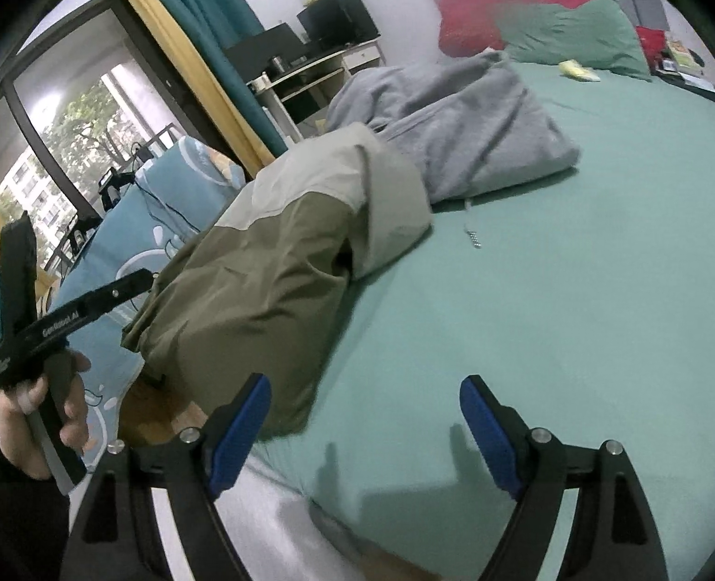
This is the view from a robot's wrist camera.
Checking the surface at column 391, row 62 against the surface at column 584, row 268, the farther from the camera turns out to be the surface at column 391, row 62.
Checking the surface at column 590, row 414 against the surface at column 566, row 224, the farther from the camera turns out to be the surface at column 566, row 224.
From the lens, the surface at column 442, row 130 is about 27.6 centimetres away.
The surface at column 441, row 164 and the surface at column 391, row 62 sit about 182.7 centimetres from each other.
